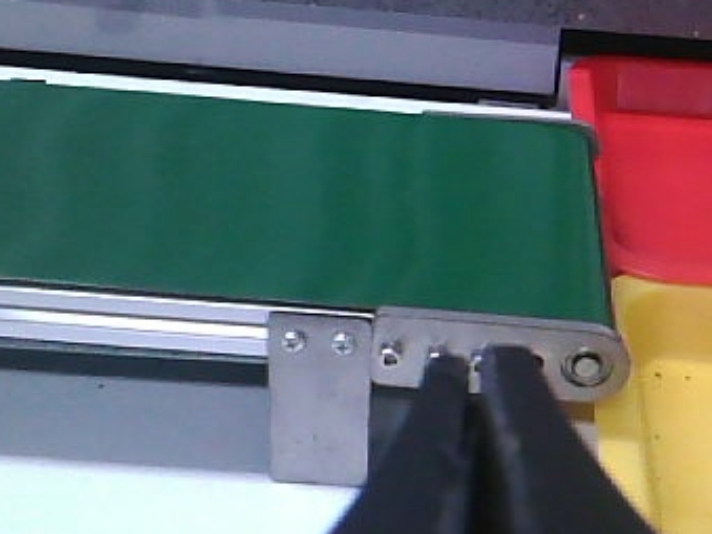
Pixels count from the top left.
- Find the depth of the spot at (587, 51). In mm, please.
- The camera sees the spot at (587, 51) at a depth of 612 mm.
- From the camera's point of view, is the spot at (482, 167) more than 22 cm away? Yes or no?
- Yes.
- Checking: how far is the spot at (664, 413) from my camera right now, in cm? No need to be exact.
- The estimated depth of the spot at (664, 413) from the camera is 39 cm.
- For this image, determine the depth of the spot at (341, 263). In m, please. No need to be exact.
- The spot at (341, 263) appears at a camera distance of 0.35 m.
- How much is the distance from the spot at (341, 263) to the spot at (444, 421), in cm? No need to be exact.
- Measured point to point, the spot at (341, 263) and the spot at (444, 421) are 26 cm apart.
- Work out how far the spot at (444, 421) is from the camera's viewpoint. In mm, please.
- The z-distance from the camera to the spot at (444, 421) is 97 mm.
